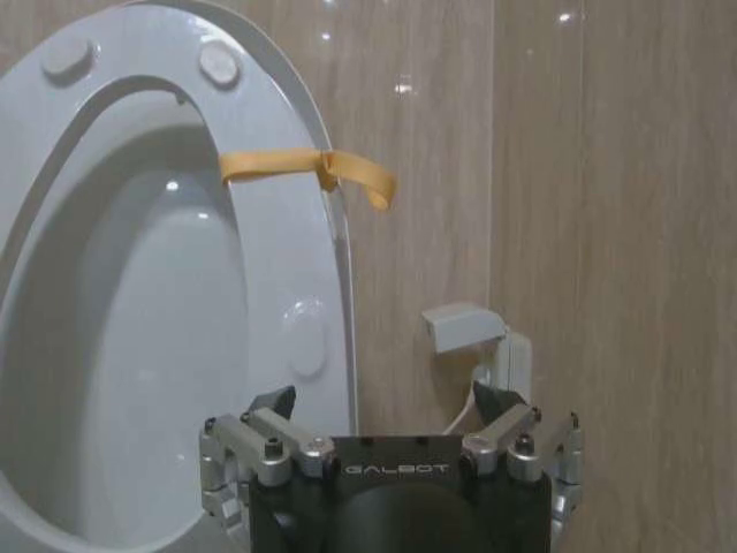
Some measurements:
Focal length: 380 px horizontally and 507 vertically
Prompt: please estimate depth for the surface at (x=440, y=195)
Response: 0.567 m

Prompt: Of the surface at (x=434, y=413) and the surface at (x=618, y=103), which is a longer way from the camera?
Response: The surface at (x=434, y=413)

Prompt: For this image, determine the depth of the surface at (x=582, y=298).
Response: 0.427 m

